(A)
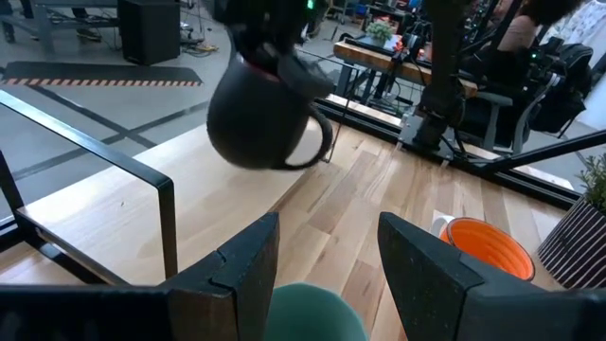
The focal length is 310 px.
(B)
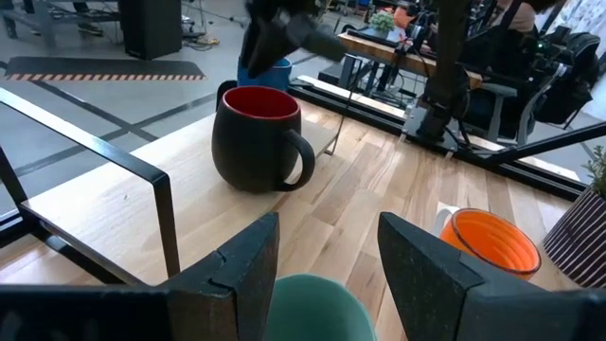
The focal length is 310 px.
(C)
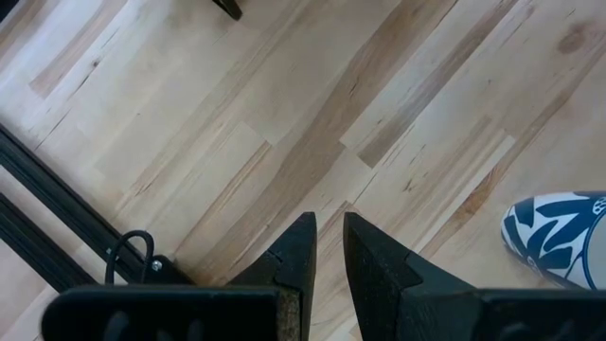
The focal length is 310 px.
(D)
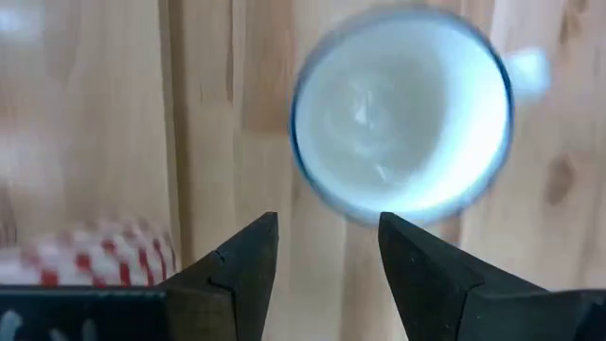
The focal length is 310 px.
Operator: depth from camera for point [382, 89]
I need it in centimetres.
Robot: About 21.3 cm from the camera.
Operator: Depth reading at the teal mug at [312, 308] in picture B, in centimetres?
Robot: It's roughly 23.8 cm from the lens.
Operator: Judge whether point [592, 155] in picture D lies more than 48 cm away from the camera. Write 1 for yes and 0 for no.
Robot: 0
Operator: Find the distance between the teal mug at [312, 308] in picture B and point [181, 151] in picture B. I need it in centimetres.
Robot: Approximately 28.5 cm.
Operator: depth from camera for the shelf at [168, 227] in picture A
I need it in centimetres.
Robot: Looks like 18.7 cm.
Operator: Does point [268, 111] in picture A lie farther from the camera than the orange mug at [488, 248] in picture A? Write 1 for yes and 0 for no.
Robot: 0
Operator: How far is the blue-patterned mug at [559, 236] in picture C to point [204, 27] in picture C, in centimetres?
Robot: 35.7 cm or so.
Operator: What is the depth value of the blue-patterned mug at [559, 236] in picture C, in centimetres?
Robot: About 21.1 cm.
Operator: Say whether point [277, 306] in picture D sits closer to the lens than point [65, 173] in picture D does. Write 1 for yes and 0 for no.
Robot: 0
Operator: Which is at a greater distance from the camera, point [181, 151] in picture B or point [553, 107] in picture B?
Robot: Point [553, 107] in picture B is the more distant one.
